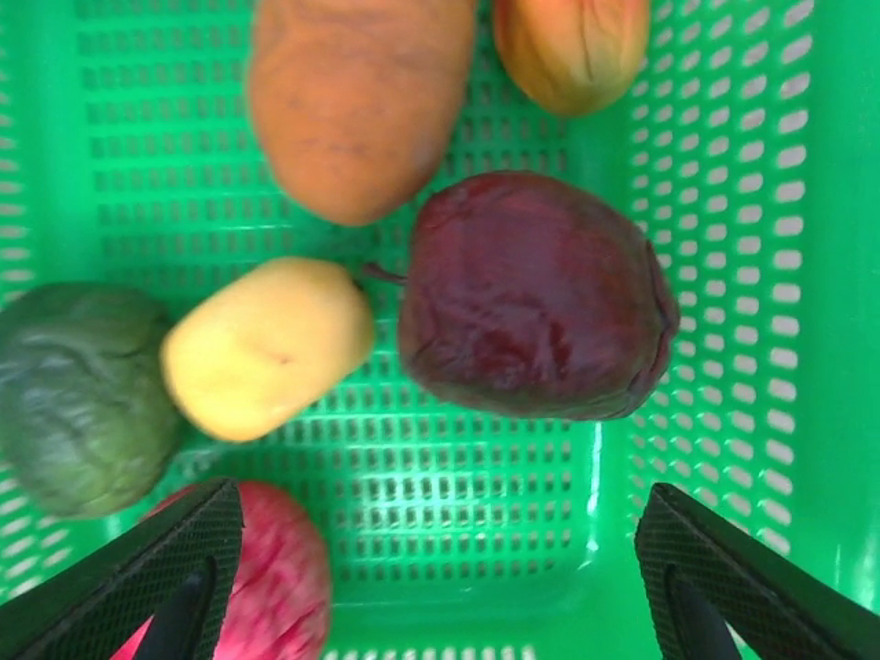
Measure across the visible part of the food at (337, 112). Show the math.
True size ≈ 5.3 cm
Edges: (250, 112), (457, 112)
Size in pixels = 457 − 250 = 207 px
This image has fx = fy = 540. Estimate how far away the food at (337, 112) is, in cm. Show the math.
Depth = focal length × true size / size in pixels = 540 × 5.3 / 207 = 13.8 cm
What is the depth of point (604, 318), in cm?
12.8
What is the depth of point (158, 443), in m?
0.168
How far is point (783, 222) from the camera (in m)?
0.118
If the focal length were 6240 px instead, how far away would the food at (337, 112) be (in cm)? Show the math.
Depth = focal length × true size / size in pixels = 6240 × 5.3 / 207 = 159.8 cm
